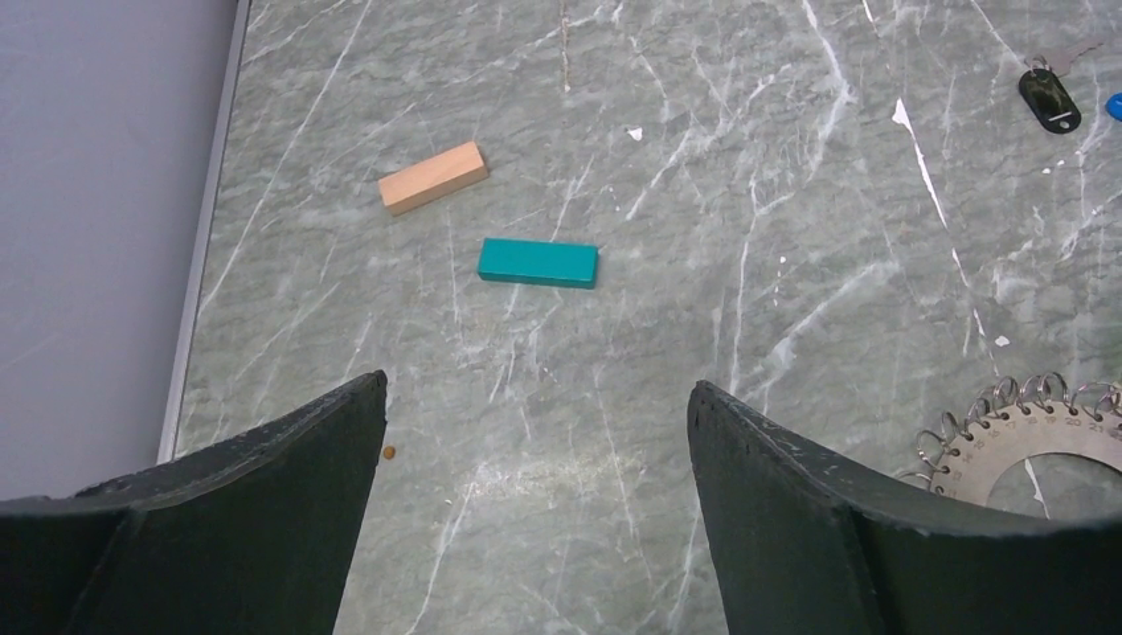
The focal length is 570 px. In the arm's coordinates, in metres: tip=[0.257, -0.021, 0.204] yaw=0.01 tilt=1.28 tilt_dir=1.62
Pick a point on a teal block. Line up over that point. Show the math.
Teal block: pixel (516, 261)
Spot straight below the gripper: (592, 479)
Offset right in the picture ≈ -0.047 m
Offset up in the picture ≈ 0.136 m
Picture right, in the arm's axes = (cos(yaw), sin(yaw)) = (cos(0.01), sin(0.01)) = (1.000, 0.010)
Picture up, in the arm's axes = (-sin(yaw), cos(yaw)) = (-0.010, 1.000)
Move = offset right × picture right + offset up × picture up = -0.047 × (1.000, 0.010) + 0.136 × (-0.010, 1.000) = (-0.048, 0.136) m
Target = tip + move = (0.257, -0.021) + (-0.048, 0.136) = (0.209, 0.115) m
Distance to move = √((-0.048)² + 0.136²) = 0.144 m
Already lined up (within 0.02 m)? 0.144 ≥ 0.02, so no
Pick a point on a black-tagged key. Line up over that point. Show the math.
Black-tagged key: pixel (1045, 95)
Spot straight below the gripper: (592, 479)
Offset right in the picture ≈ 0.299 m
Offset up in the picture ≈ 0.238 m
Picture right, in the arm's axes = (cos(yaw), sin(yaw)) = (cos(0.01), sin(0.01)) = (1.000, 0.010)
Picture up, in the arm's axes = (-sin(yaw), cos(yaw)) = (-0.010, 1.000)
Move = offset right × picture right + offset up × picture up = 0.299 × (1.000, 0.010) + 0.238 × (-0.010, 1.000) = (0.297, 0.241) m
Target = tip + move = (0.257, -0.021) + (0.297, 0.241) = (0.554, 0.220) m
Distance to move = √(0.297² + 0.241²) = 0.382 m
Already lined up (within 0.02 m)? 0.382 ≥ 0.02, so no
